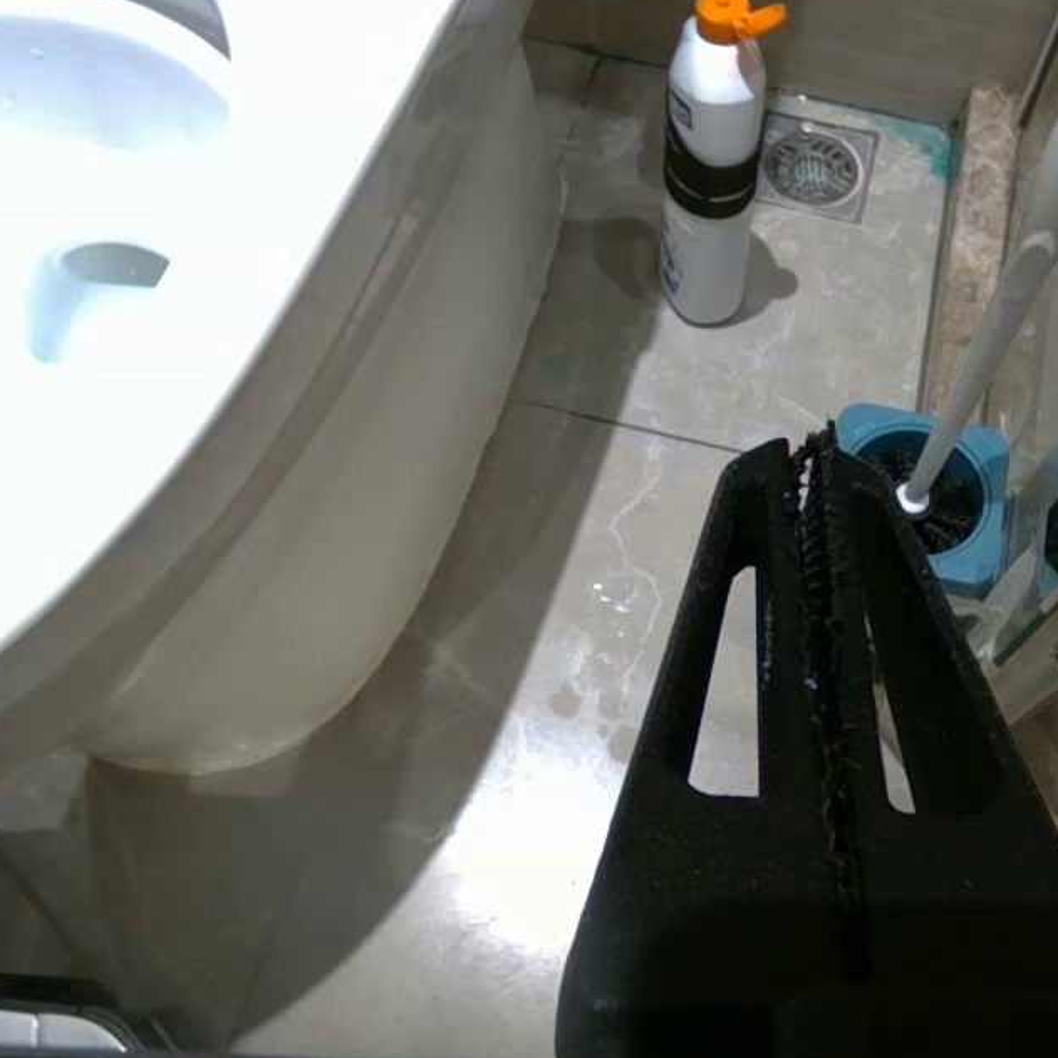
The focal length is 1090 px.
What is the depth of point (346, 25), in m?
0.406
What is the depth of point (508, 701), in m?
0.733
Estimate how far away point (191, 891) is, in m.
0.682
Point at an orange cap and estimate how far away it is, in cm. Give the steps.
Location: (728, 24)
Endpoints: (696, 14), (785, 14)
Size in pixels = 785 - 696 = 89 px
Real size ≈ 5.6 cm
Distance = focal length * real size / size in pixels = 1090 * 5.6 / 89 = 68.6 cm
